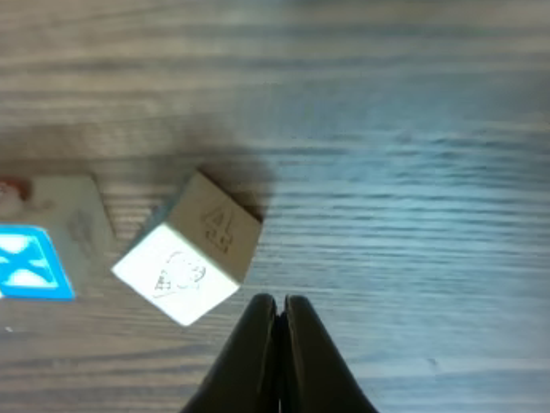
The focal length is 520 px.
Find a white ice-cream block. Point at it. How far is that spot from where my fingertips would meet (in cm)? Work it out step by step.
Where the fingertips would meet: at (276, 323), depth ≈ 9.5 cm
White ice-cream block: at (184, 265), depth ≈ 15.0 cm
Ahead = object depth - fingertip depth = 15.0 - 9.5 = 5.5 cm
Right of the fingertips ≈ -2.7 cm
Down from the fingertips ≈ 0.3 cm
Straight-line distance = √(ahead² + right² + down²) = √(5.5² + (-2.7)² + 0.3²) = 6.1 cm
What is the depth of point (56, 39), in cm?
15.8
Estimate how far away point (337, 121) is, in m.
0.15
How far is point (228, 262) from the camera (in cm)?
15.3
